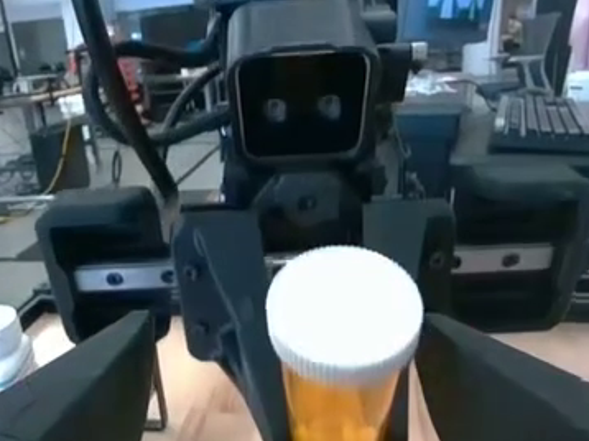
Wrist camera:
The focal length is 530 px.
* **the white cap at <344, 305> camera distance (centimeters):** 9.3
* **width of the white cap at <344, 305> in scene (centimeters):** 2.6
